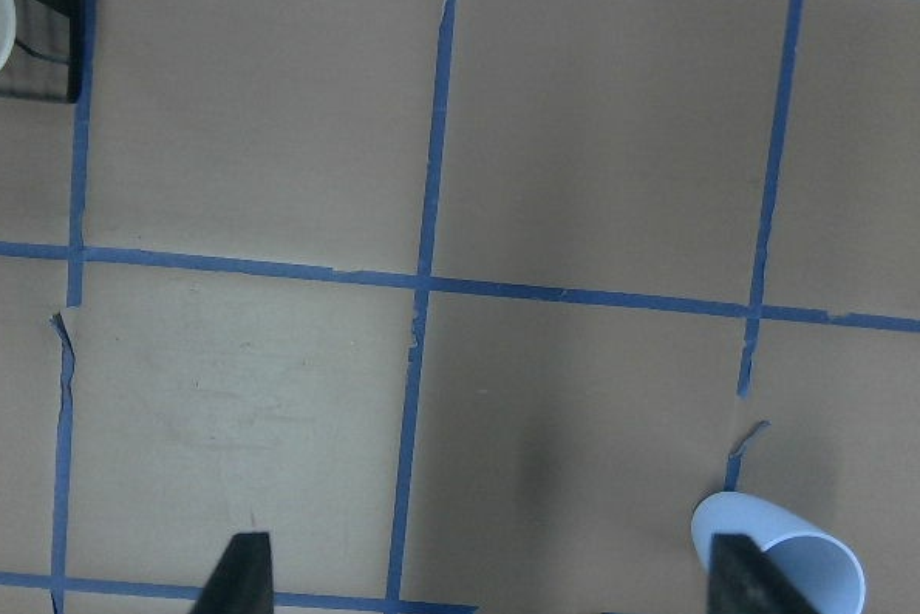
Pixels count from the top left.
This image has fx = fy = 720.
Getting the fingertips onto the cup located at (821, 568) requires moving 24.1 centimetres right, 15.2 centimetres down and 28.7 centimetres forward.
